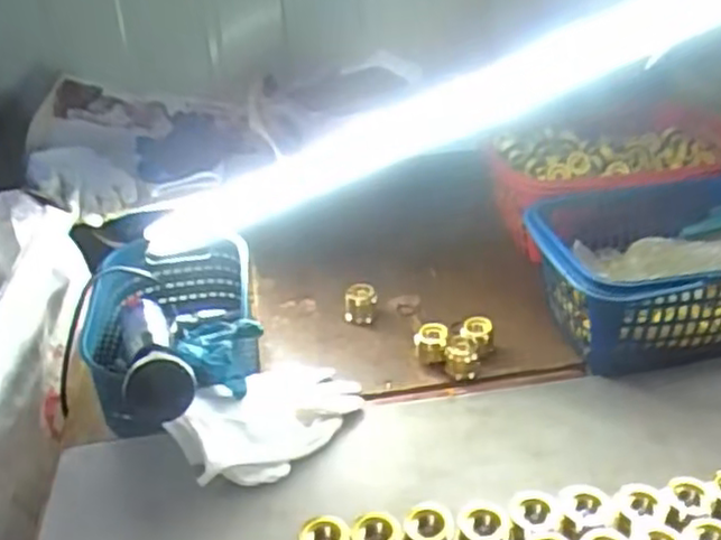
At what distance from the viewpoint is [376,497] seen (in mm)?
582

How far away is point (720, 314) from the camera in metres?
0.64

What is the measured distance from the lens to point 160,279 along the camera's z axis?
809 millimetres

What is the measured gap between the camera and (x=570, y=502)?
1.601 ft

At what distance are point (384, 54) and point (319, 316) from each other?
36.4 cm

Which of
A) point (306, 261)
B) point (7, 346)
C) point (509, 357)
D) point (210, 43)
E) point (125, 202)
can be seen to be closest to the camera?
point (7, 346)

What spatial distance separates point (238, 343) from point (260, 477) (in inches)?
4.61

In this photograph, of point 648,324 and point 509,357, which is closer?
point 648,324

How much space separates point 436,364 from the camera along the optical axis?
0.69 metres

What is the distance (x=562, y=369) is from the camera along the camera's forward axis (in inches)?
27.20

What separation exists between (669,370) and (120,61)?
79.6cm

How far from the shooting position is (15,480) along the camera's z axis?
2.069 feet

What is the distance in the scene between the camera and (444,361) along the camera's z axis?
2.256 ft

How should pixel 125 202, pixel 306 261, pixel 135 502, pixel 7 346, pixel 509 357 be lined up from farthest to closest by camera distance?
pixel 306 261 > pixel 125 202 > pixel 509 357 > pixel 7 346 > pixel 135 502

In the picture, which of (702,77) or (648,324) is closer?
(648,324)

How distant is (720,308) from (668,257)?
0.09 metres

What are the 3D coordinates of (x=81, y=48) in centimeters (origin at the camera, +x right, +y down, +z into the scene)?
(-38.3, -30.5, 107.5)

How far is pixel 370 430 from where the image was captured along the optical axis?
63.4 centimetres

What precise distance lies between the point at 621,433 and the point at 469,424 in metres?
0.12

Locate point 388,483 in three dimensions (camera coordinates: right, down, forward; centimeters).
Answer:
(2.2, 16.4, 58.7)

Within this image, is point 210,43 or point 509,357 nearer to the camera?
point 509,357

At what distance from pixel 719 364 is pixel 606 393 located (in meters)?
0.11

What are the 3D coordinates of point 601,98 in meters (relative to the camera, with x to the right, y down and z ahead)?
(0.261, -0.186, 0.811)
